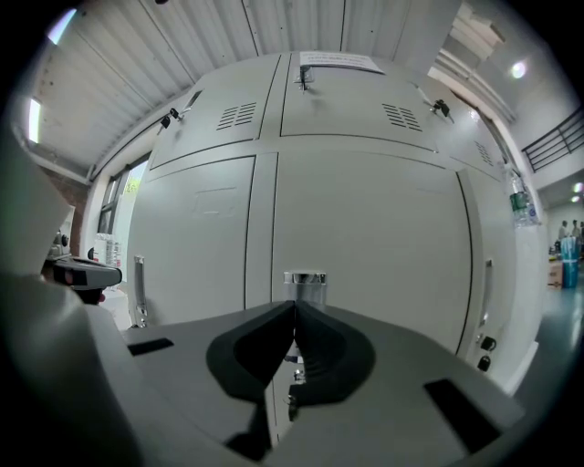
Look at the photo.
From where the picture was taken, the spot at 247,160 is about 16.6 centimetres away.
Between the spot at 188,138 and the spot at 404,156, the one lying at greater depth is the spot at 188,138.
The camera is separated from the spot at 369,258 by 13.4 centimetres.
